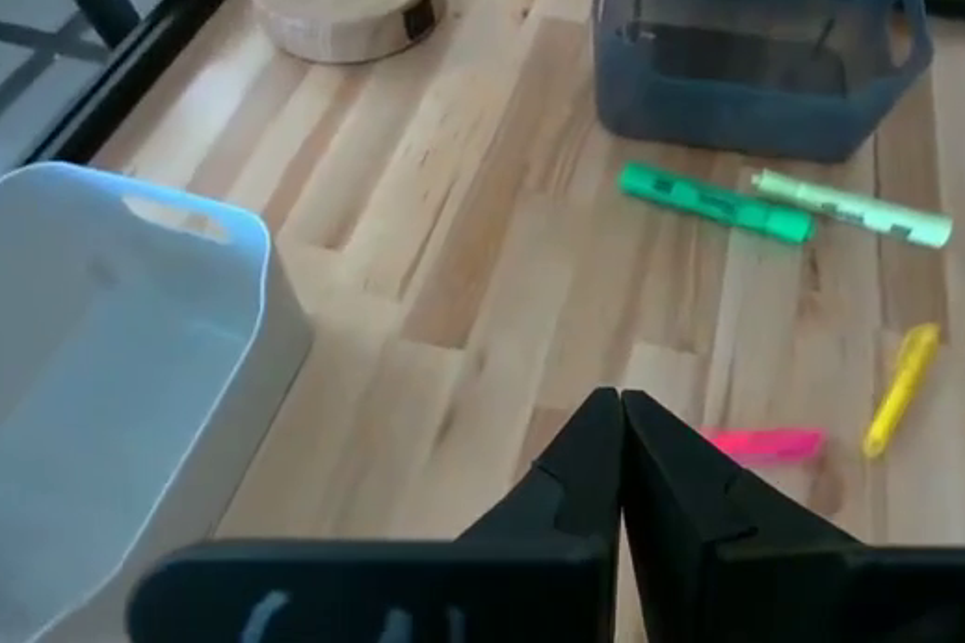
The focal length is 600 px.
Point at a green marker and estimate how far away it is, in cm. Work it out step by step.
Position in the image: (662, 188)
Opposite edges: (620, 175), (812, 231)
Size in the image = sqrt((812 - 620)**2 + (231 - 175)**2) = 200 px
Real size ~ 12.1 cm
Distance from the camera = focal length * real size / size in the image = 600 * 12.1 / 200 = 36.3 cm
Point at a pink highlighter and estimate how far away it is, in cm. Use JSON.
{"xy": [781, 445], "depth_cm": 30.0}
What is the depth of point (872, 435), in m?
0.307
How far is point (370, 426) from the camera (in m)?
0.306
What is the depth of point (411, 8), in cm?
42.1
